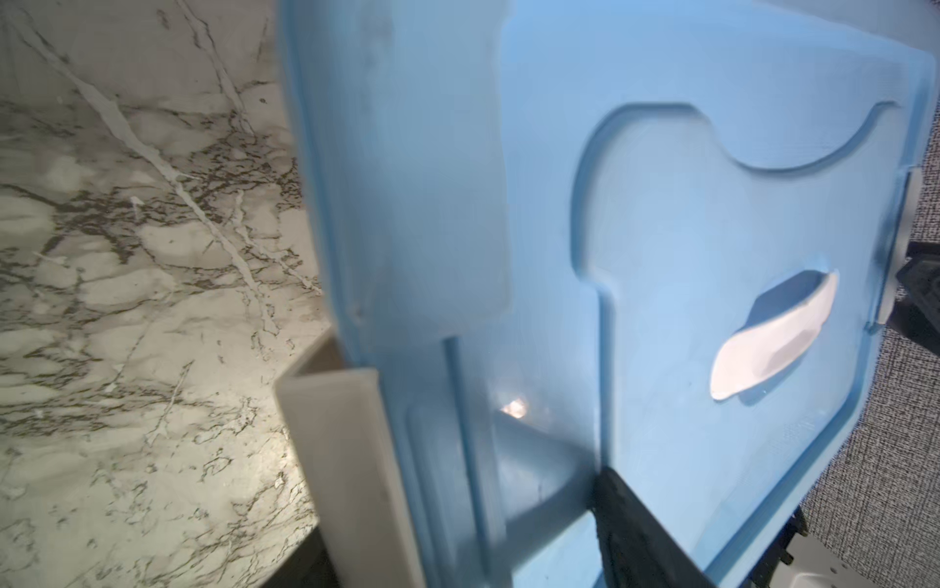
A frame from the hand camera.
**Question:** What distance along the pointing axis separates the jaws from the lid in inches?
**Answer:** 0.3

**Question:** Tell me the sideways offset of the lid relative to the end effector. I need it in inches. Positive means right.
**Answer:** +1.0

**Question:** vertical offset, wrist-cam image, gripper line to the lid
I need it in inches. Use signs: + is down.
**Answer:** -3.0

